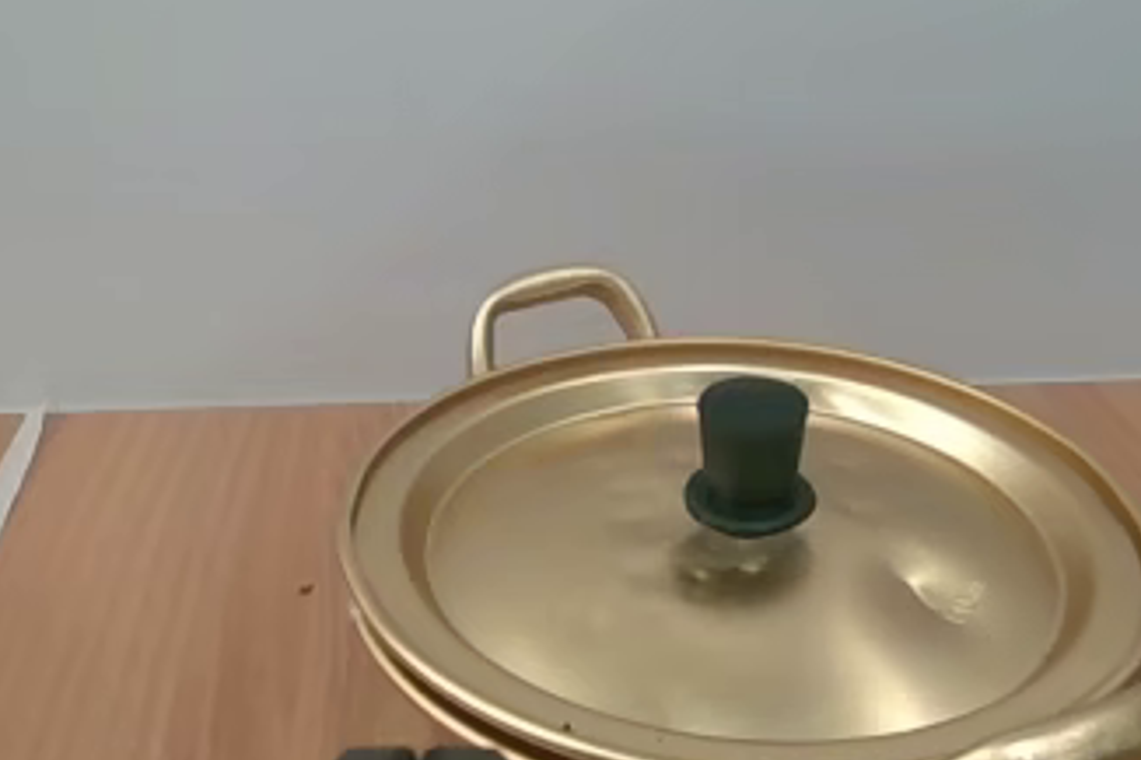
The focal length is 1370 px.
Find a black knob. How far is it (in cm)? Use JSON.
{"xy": [747, 488], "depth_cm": 27.7}
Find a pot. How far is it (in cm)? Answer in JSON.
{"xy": [796, 618], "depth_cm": 25.8}
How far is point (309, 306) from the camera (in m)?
0.479
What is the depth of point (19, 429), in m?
0.483
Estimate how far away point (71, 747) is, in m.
0.338
